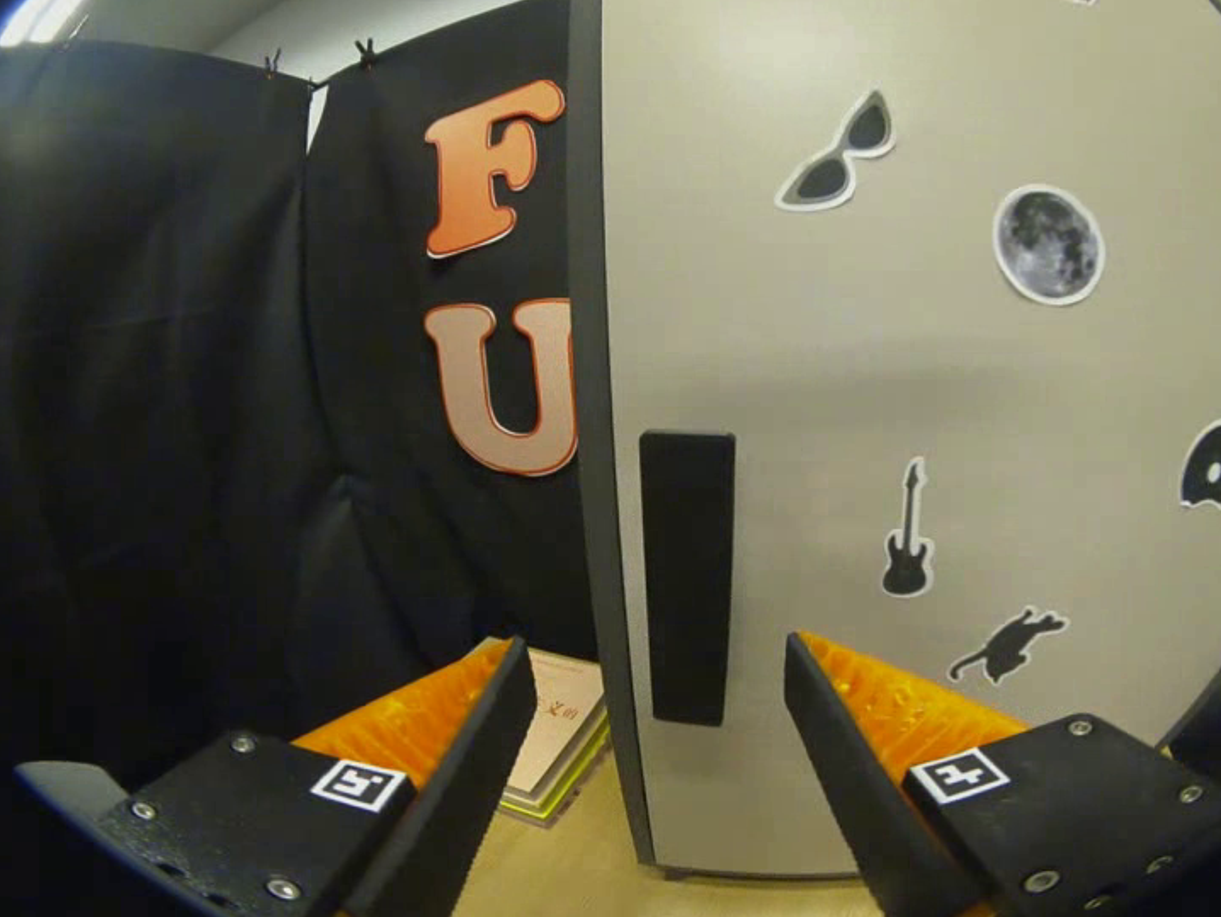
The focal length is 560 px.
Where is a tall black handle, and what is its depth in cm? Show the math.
Position in the image: (686, 577)
Edges: (645, 579), (732, 579)
Apparent size = 732 - 645 = 87 px
Actual size ≈ 3.1 cm
Depth = focal length · actual size / apparent size = 560 · 3.1 / 87 = 20.0 cm
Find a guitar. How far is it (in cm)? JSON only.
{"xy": [905, 535], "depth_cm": 17.5}
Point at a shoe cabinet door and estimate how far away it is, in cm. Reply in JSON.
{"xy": [963, 358], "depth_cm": 15.7}
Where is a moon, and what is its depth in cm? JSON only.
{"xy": [1048, 244], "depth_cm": 13.9}
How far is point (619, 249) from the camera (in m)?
0.180
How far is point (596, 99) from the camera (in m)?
0.170
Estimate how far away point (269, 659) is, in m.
0.726
